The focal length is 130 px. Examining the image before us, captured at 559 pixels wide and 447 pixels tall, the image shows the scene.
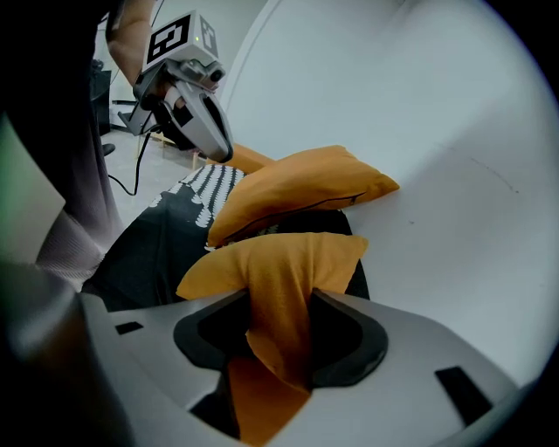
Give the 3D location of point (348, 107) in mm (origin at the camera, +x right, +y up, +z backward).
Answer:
(439, 750, -635)

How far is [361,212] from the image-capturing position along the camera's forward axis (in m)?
0.318

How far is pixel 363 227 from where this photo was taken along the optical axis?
29.2 cm

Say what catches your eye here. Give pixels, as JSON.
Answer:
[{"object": "fabric", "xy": [279, 263]}]

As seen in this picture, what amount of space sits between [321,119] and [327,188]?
1066 mm

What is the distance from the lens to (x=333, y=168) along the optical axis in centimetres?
28.3

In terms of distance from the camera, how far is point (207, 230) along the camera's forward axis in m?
0.441

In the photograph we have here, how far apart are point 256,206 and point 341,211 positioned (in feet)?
0.832

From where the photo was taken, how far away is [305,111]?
0.939 metres

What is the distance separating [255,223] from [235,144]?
0.598 metres

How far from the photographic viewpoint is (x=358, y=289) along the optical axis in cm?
21.8

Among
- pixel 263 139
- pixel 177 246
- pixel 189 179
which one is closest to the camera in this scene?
pixel 177 246

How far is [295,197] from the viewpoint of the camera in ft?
0.927

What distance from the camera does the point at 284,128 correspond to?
107.2 centimetres

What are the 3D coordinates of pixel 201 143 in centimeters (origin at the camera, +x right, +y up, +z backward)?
(-8.7, 8.9, -12.1)

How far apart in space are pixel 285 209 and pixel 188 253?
325 millimetres

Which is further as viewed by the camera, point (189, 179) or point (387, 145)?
point (189, 179)

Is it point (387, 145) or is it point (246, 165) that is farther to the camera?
point (246, 165)
